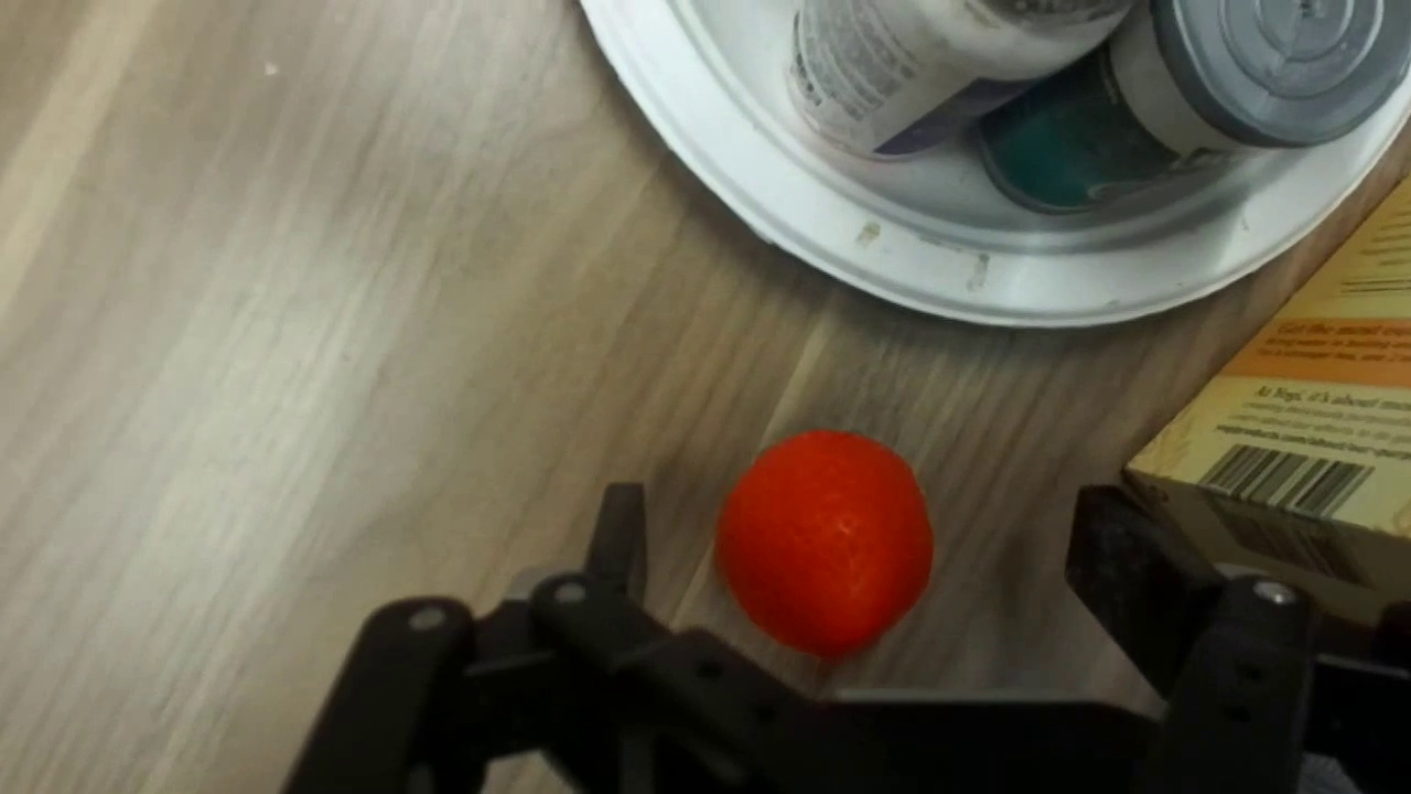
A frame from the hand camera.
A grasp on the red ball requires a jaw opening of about 0.04 meters.
